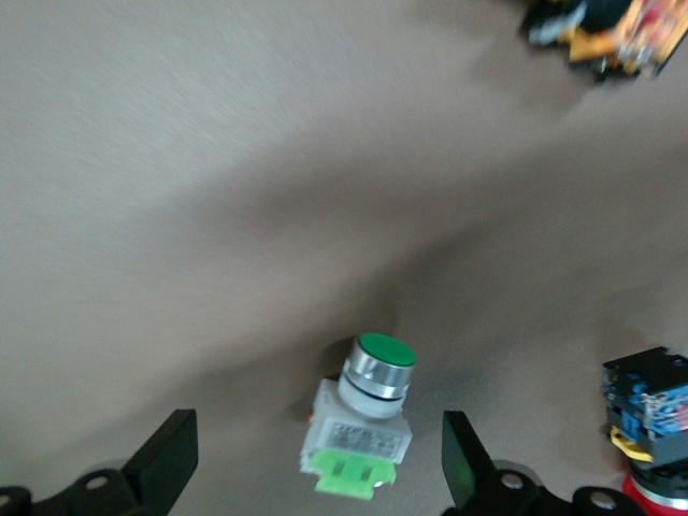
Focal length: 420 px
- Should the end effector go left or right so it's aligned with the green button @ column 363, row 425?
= right
